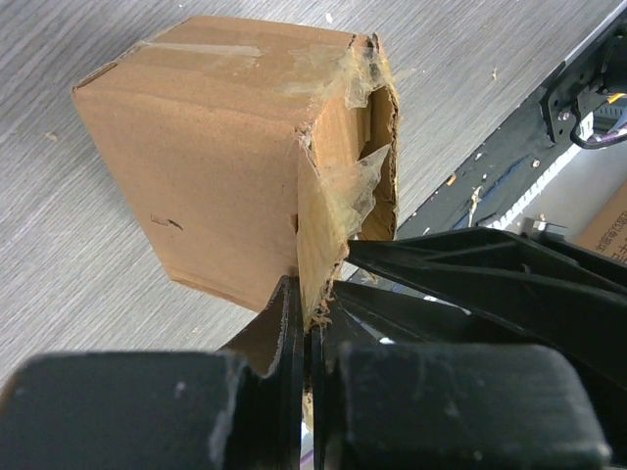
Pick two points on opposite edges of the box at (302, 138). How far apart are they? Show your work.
Real size ≈ 12.9 cm
Opposite edges: (142, 227), (394, 88)
Size in pixels = √((394 − 142)² + (227 − 88)²) = 288 px
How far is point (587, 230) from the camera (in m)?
0.546
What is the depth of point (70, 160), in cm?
21.9
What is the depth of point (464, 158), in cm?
37.6
